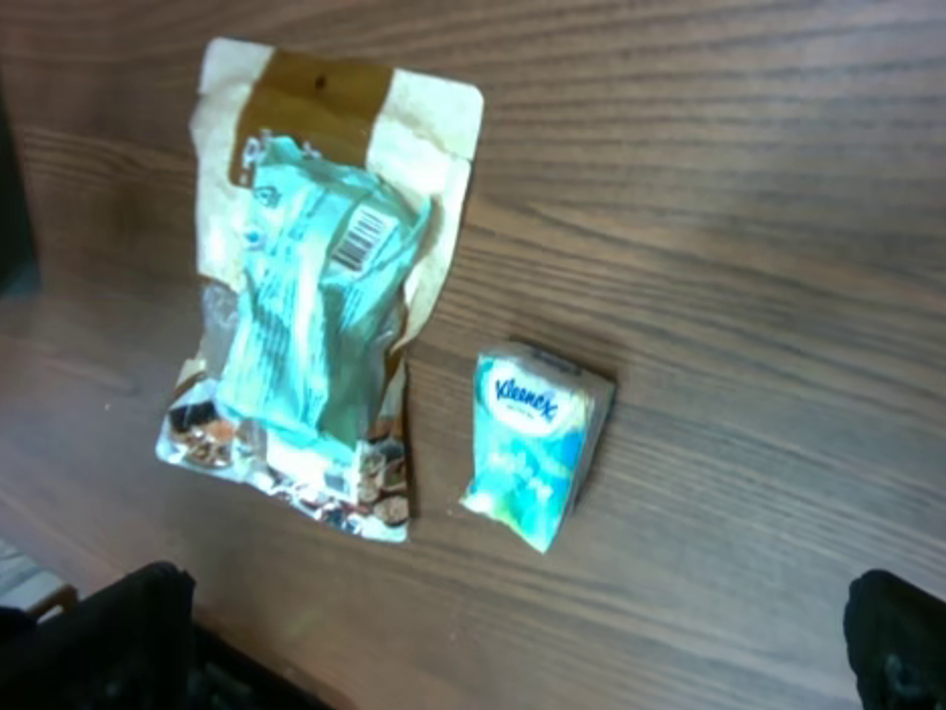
- how far to the snack bag at (332, 140) from gripper tips in each direction
No need to be exact.
- Left 0.09 m, up 0.04 m, forward 0.22 m.
